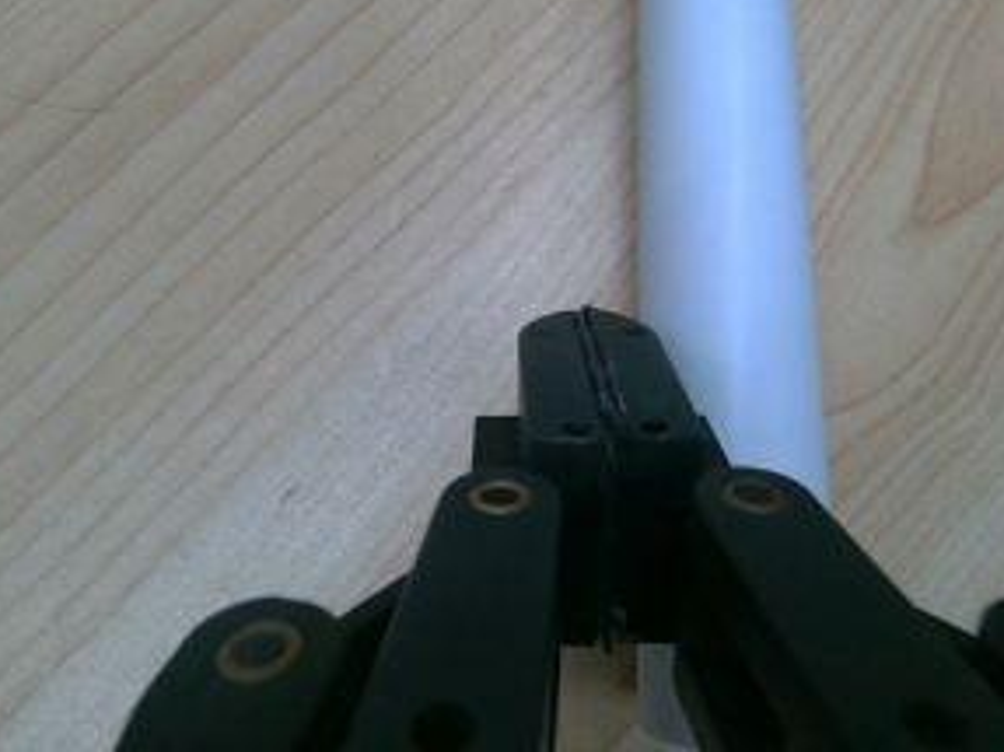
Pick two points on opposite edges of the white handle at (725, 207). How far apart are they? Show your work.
True size ≈ 2.5 cm
Endpoints: (642, 213), (806, 203)
Size in the image = √((806 − 642)² + (213 − 203)²) = 164 px
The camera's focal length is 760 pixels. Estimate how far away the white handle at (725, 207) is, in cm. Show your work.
Distance = focal length × true size ÷ size in the image = 760 × 2.5 ÷ 164 = 11.6 cm
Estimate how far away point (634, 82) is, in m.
0.135
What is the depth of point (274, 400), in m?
0.120
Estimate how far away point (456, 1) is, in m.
0.139
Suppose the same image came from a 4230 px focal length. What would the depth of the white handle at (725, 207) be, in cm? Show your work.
Distance = focal length × true size ÷ size in the image = 4230 × 2.5 ÷ 164 = 64.5 cm
